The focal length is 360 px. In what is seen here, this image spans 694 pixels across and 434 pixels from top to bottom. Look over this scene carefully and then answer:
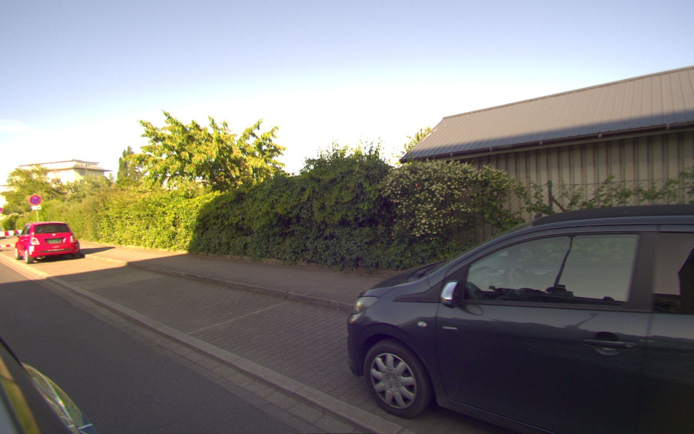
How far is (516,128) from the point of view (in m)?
6.45

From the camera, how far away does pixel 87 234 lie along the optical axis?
21.4 m

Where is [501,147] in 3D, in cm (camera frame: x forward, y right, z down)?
(614, 271, -113)

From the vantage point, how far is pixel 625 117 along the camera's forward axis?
5292mm

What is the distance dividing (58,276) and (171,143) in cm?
561

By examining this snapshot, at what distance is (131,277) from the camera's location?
9340 mm

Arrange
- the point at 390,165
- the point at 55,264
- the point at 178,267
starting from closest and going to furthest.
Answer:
the point at 390,165
the point at 178,267
the point at 55,264

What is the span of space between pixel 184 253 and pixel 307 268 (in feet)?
21.0

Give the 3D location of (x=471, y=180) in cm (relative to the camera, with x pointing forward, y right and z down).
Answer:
(595, 215, -56)

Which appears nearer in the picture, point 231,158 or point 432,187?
point 432,187

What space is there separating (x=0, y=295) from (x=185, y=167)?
683cm

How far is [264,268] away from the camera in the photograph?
8897 mm

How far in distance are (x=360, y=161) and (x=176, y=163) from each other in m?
7.75

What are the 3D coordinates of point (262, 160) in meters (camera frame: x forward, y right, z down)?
(15.43, -3.37, -2.28)

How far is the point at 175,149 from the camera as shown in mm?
12119

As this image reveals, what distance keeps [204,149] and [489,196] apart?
9.99 m

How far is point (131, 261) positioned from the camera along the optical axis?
11.6 metres

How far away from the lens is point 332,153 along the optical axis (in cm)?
869

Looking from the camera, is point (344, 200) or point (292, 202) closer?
point (344, 200)

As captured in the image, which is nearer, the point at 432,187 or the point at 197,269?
the point at 432,187

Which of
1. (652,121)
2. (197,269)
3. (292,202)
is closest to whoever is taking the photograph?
(652,121)

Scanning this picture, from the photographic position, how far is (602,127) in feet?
17.3

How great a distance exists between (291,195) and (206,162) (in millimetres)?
5372
